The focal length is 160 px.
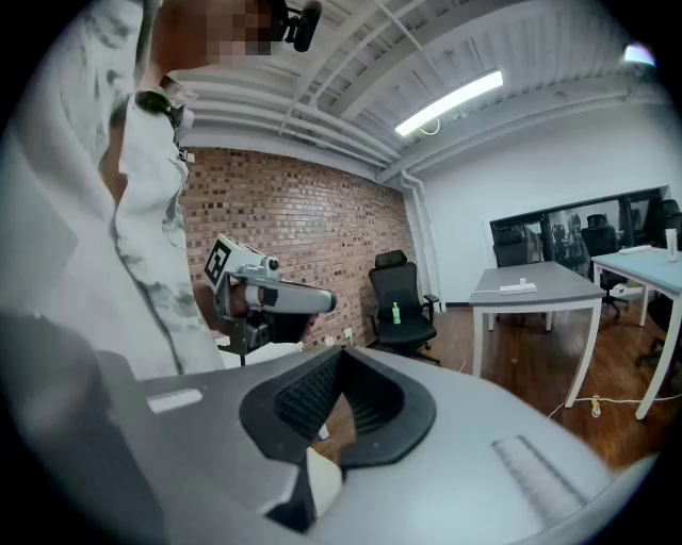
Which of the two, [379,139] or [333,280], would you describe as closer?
[333,280]

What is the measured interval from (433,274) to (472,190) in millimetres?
1421

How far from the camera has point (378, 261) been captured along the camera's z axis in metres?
1.606

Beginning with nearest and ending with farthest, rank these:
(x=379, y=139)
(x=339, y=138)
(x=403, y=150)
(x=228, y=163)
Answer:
1. (x=228, y=163)
2. (x=339, y=138)
3. (x=379, y=139)
4. (x=403, y=150)

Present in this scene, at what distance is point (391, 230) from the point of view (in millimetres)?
2338

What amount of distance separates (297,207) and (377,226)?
3.769ft

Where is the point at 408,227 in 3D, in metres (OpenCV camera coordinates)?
(1.162, -0.759, 2.724)

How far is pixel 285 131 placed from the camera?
1.140 meters

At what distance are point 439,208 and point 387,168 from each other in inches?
40.64

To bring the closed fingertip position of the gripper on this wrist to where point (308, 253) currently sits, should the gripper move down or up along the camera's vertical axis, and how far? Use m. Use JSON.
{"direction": "up", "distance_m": 0.194}

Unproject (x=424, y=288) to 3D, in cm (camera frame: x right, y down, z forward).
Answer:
(145.0, 35.2, 270.2)

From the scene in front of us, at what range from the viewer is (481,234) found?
1.862 metres

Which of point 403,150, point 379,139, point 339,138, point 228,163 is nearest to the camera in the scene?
point 228,163

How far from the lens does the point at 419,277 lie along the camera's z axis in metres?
2.757

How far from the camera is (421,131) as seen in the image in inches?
68.35

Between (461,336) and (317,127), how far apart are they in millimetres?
2652

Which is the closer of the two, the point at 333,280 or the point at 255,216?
the point at 255,216

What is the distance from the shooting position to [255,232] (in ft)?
3.759

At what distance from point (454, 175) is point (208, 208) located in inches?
120.45

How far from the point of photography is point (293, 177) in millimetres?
1401

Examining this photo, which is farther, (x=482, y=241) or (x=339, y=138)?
(x=482, y=241)

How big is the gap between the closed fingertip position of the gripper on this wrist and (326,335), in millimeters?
1463

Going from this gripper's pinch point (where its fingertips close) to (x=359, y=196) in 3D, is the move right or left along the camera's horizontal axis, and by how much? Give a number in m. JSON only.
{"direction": "right", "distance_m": 0.211}

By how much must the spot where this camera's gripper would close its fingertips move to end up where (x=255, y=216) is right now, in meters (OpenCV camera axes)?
(-0.698, -0.474, 1.047)

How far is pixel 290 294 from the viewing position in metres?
0.161

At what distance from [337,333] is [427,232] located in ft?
6.730

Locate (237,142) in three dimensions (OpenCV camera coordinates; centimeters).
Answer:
(-95.2, -113.9, 105.2)
